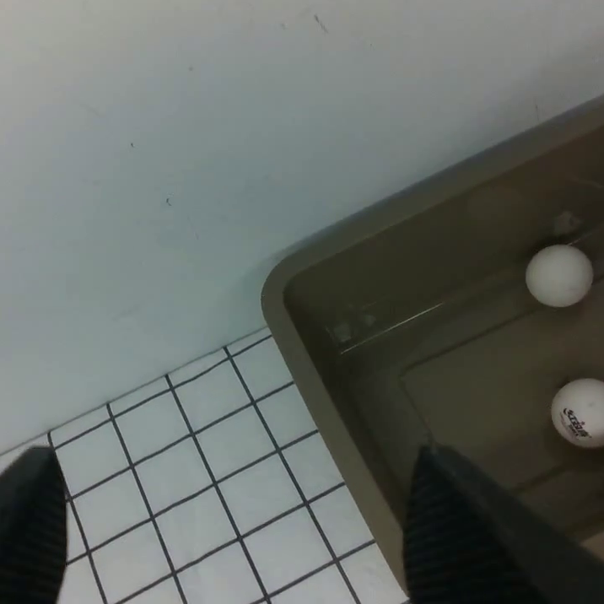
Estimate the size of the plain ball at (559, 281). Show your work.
Real size ≈ 3.9 cm
Edges: (559, 245), (559, 306)
Size in the image = 306 - 245 = 61 px
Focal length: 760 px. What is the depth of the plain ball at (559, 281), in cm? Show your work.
Distance = focal length · real size / size in the image = 760 · 3.9 / 61 = 48.6 cm
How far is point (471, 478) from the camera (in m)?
0.101
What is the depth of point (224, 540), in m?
0.483
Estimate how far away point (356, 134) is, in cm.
42.7
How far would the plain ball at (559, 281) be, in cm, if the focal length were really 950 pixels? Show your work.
Distance = focal length · real size / size in the image = 950 · 3.9 / 61 = 60.7 cm
